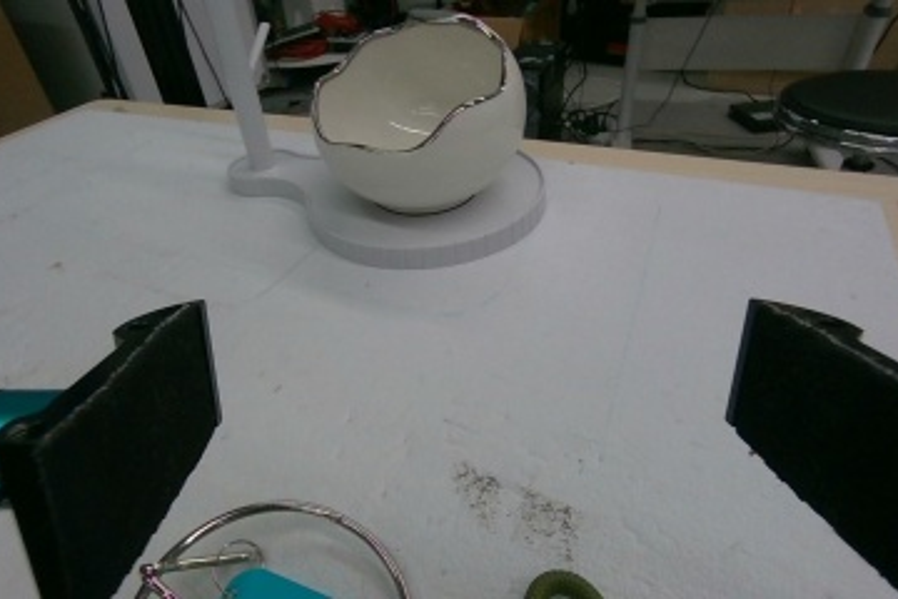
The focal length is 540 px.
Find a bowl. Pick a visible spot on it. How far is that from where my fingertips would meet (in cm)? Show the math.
Where the fingertips would meet: at (456, 330), depth ≈ 11.2 cm
Bowl: at (420, 103), depth ≈ 38.4 cm
Ahead = object depth - fingertip depth = 38.4 - 11.2 = 27.2 cm
Right of the fingertips ≈ -0.4 cm
Down from the fingertips ≈ -14.5 cm
Straight-line distance = √(ahead² + right² + down²) = √(27.2² + (-0.4)² + (-14.5)²) = 30.8 cm
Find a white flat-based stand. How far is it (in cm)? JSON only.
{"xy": [382, 238], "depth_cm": 33.6}
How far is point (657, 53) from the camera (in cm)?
166.7
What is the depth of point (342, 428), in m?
0.240
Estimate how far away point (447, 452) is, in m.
0.225
